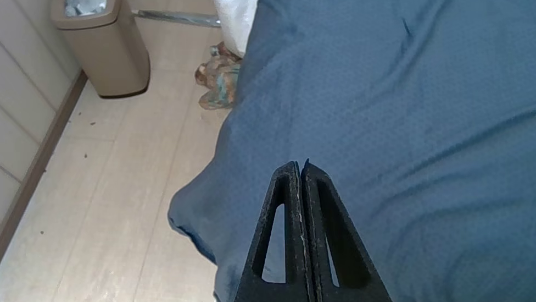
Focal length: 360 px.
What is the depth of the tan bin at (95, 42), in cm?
115.9
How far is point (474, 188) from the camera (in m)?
0.356
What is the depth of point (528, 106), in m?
0.393
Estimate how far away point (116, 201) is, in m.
1.181
